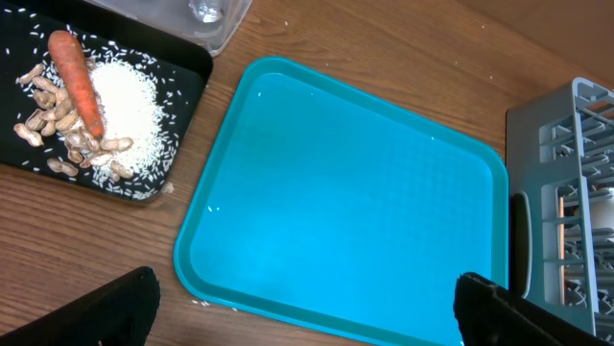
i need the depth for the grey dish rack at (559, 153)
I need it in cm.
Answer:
43.2 cm.
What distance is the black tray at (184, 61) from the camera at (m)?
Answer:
0.367 m.
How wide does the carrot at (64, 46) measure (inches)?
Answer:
0.9 in.
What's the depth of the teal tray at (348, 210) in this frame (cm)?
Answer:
38.6 cm.
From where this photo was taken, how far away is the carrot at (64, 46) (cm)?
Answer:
31.4 cm.
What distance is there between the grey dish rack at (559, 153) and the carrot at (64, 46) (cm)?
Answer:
62.0 cm.
